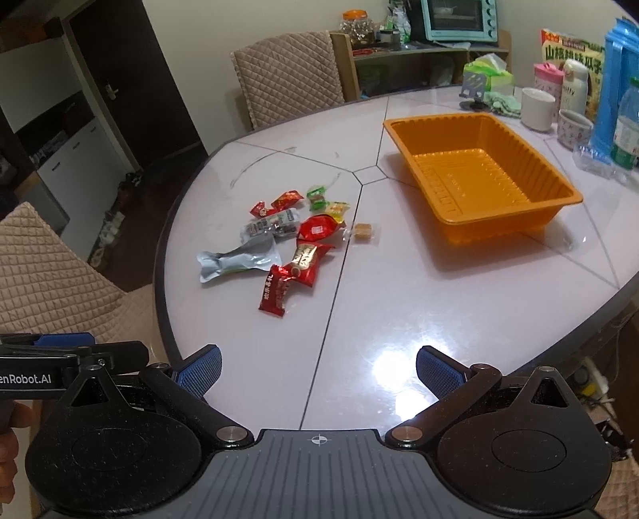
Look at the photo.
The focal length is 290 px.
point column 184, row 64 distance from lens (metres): 1.08
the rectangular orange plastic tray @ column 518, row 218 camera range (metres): 0.29
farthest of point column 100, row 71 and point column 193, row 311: point column 100, row 71
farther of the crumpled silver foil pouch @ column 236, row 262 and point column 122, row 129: point column 122, row 129
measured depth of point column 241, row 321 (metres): 0.34
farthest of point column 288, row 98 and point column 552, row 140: point column 288, row 98
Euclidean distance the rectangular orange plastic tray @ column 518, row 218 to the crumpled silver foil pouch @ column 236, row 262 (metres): 0.36
